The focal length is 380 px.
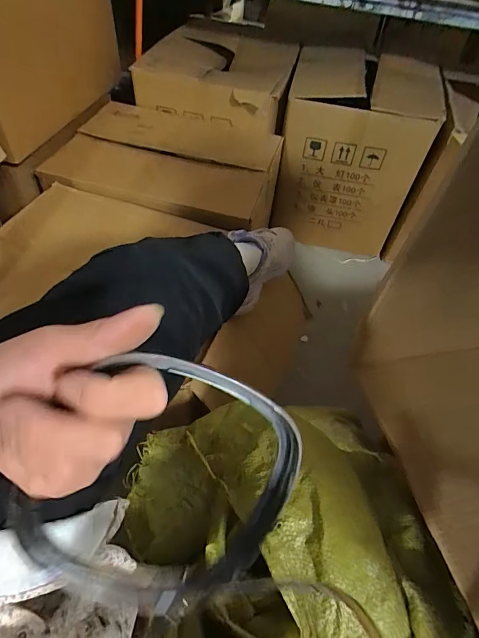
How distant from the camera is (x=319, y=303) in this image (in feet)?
4.15

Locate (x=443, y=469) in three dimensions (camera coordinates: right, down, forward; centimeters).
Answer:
(24.3, 17.9, 44.8)

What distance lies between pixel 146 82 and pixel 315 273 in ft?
2.94

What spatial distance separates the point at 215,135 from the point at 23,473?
1274 mm

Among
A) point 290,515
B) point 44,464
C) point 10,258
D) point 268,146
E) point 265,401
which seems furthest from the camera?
point 268,146

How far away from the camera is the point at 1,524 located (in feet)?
0.97

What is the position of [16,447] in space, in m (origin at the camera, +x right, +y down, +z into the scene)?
(-0.103, 0.060, 0.175)

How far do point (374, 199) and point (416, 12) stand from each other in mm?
518

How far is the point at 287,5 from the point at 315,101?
0.38 metres

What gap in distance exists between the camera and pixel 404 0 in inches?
42.57

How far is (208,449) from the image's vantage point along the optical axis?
53.5 cm

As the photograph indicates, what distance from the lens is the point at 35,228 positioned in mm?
887

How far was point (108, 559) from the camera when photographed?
42.8 cm

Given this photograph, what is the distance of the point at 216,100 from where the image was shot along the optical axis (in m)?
1.20

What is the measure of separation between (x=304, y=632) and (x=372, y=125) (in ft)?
4.00

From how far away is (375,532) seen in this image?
0.39m

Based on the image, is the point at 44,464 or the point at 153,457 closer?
the point at 44,464

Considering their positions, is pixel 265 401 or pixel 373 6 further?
pixel 373 6

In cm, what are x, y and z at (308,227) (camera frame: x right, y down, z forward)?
(26.0, -34.5, 141.4)

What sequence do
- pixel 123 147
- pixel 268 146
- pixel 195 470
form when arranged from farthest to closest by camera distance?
1. pixel 268 146
2. pixel 123 147
3. pixel 195 470

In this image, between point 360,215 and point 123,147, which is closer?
point 123,147

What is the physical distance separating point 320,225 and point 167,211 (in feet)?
2.23

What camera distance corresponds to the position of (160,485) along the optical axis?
654mm
